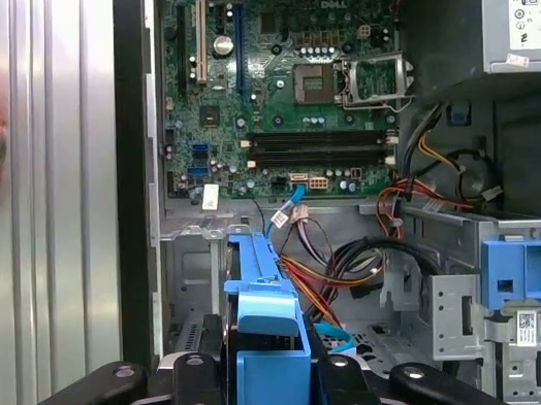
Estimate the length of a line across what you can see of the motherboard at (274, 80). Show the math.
True size ≈ 24.8 cm
Edges: (164, 80), (408, 80)
Size in pixels = 408 - 164 = 244 px
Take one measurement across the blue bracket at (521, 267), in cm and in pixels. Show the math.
True size ≈ 4.1 cm
Edges: (521, 241), (522, 300)
Size in pixels = √((522 - 521)² + (300 - 241)²) = 59 px
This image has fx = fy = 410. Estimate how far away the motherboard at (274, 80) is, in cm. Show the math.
Distance from the camera = focal length × true size / size in pixels = 410 × 24.8 / 244 = 41.7 cm
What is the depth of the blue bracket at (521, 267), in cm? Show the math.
Distance from the camera = focal length × true size / size in pixels = 410 × 4.1 / 59 = 28.5 cm
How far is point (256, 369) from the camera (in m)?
0.116
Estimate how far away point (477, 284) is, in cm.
28.4
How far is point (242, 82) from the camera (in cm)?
42.9
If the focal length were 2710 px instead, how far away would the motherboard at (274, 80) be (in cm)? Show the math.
Distance from the camera = focal length × true size / size in pixels = 2710 × 24.8 / 244 = 275.4 cm
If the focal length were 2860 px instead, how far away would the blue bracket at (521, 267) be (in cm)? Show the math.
Distance from the camera = focal length × true size / size in pixels = 2860 × 4.1 / 59 = 198.7 cm
